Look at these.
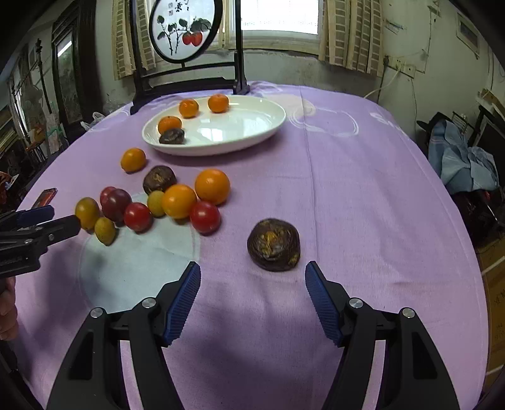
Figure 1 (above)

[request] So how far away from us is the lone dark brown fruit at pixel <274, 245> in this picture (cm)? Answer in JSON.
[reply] {"value_cm": 15.0}
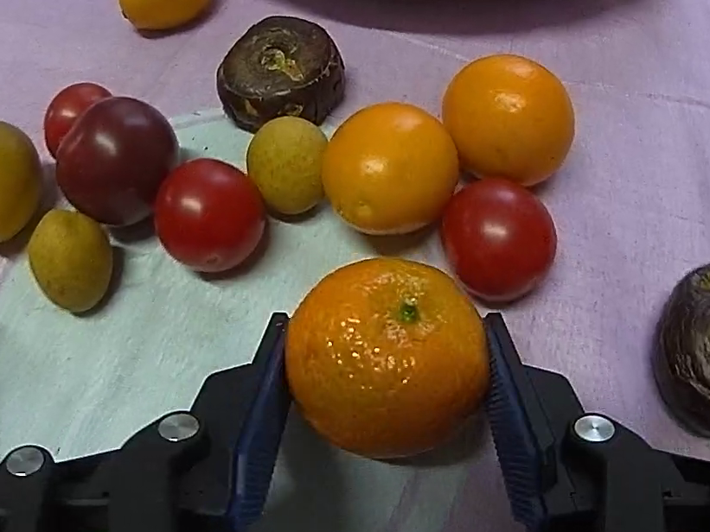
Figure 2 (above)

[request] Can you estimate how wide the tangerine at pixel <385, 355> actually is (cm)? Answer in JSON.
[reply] {"value_cm": 4.0}
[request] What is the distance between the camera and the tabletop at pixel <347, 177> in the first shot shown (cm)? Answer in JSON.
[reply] {"value_cm": 23.4}
